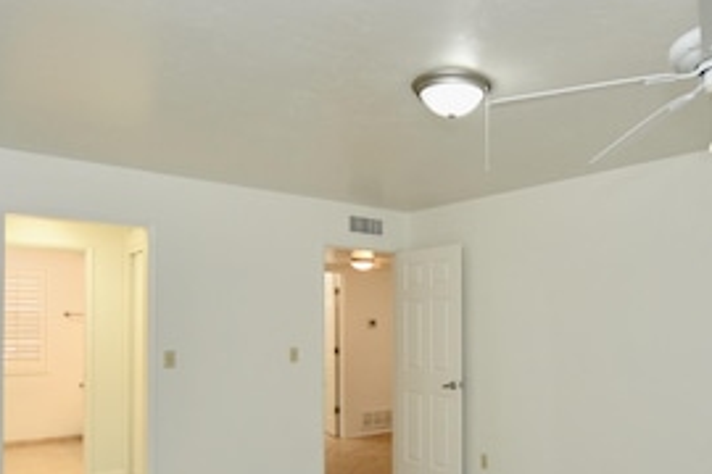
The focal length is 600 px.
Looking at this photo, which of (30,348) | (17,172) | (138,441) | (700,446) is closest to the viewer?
(700,446)

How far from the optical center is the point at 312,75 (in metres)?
2.56

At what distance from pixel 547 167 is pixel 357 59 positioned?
6.11ft

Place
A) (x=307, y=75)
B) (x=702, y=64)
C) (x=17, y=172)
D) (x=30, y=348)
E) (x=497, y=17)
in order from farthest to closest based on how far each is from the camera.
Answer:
1. (x=30, y=348)
2. (x=17, y=172)
3. (x=307, y=75)
4. (x=497, y=17)
5. (x=702, y=64)

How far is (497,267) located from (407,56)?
2538mm

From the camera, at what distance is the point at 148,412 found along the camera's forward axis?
4070mm

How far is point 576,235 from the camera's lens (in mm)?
3981

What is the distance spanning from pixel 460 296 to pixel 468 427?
1067 millimetres

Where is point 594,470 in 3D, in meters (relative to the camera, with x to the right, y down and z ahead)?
(1.61, 1.56, 3.63)

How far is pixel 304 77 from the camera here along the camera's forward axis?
2595 mm

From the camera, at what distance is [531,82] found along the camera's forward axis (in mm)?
2503

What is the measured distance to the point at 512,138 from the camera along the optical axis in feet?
10.6

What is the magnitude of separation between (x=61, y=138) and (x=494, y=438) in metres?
3.42

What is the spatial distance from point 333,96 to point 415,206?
250cm

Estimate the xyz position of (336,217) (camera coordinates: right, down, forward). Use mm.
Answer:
(-93, -110, 5022)

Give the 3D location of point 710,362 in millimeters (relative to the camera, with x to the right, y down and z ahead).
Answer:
(2049, 720, 3126)

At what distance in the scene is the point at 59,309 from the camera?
7.37 m

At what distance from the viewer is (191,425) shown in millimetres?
4228

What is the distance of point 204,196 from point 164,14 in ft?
7.82

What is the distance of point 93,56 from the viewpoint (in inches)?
101

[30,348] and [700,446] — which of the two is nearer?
[700,446]

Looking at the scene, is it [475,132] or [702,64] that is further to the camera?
[475,132]

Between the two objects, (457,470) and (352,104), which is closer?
(352,104)
